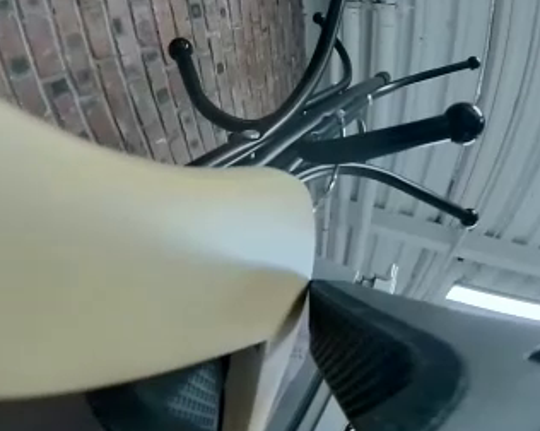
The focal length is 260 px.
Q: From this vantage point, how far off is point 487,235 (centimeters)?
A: ~170.8 cm
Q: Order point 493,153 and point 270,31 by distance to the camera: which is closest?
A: point 270,31
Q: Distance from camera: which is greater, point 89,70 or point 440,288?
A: point 440,288
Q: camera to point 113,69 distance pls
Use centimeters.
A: ~46.6 cm
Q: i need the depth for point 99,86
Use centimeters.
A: ~46.0 cm
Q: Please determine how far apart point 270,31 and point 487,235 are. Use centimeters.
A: ~212.7 cm
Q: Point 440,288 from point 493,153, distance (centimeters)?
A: ~153.0 cm
